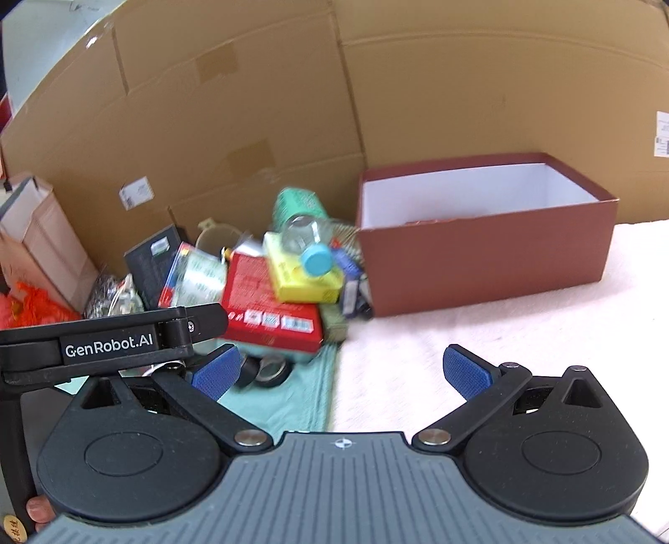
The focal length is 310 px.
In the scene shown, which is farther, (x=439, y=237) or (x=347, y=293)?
(x=347, y=293)

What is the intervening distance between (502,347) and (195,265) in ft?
1.05

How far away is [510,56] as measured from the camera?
317 mm

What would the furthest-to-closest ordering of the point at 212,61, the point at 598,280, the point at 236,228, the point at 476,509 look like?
1. the point at 236,228
2. the point at 212,61
3. the point at 598,280
4. the point at 476,509

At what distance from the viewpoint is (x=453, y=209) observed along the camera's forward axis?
17.56 inches

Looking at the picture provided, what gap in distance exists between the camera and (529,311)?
0.942ft

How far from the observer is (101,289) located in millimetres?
535

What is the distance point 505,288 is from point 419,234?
4.91 inches

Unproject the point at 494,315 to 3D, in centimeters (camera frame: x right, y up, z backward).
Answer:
(16.0, -4.8, -29.8)

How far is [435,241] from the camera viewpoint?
0.908 feet

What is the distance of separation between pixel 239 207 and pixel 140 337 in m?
0.42

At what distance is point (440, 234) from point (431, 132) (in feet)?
0.68

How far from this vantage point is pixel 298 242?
0.33 m

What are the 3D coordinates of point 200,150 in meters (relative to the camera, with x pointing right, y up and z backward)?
(-0.219, 0.184, -0.422)

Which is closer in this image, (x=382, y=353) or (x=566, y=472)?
(x=566, y=472)

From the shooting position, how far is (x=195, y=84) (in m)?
0.36

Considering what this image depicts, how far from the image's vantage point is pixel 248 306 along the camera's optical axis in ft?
0.98

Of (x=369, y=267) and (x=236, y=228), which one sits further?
(x=236, y=228)

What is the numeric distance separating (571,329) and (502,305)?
0.275 ft

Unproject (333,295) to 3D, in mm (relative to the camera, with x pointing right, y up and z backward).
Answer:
(-10, -29, -343)

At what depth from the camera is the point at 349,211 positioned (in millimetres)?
471

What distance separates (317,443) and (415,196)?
42.9 cm

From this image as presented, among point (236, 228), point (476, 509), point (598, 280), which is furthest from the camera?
point (236, 228)
